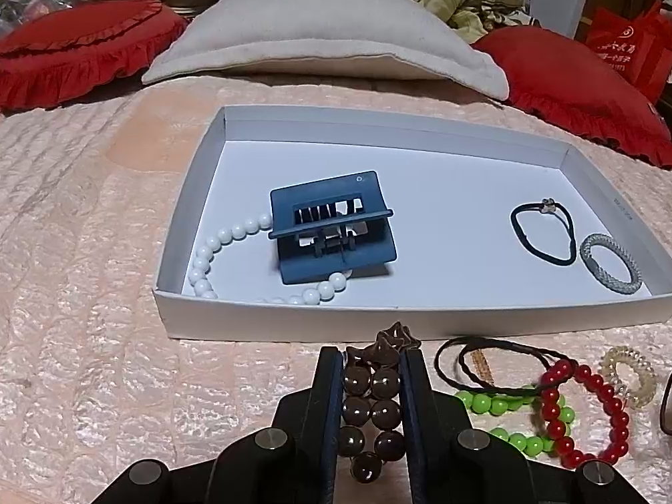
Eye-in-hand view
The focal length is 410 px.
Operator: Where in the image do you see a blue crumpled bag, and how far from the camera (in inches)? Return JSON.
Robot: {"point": null, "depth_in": null}
Operator: Locate the bedspread and estimate the distance from the camera (inches). Return JSON.
Robot: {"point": [40, 396], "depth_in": 6}
Operator: Tell me the distance between the camera and the navy clip. [inches] No need to be exact. Return JSON.
Robot: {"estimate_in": 9}
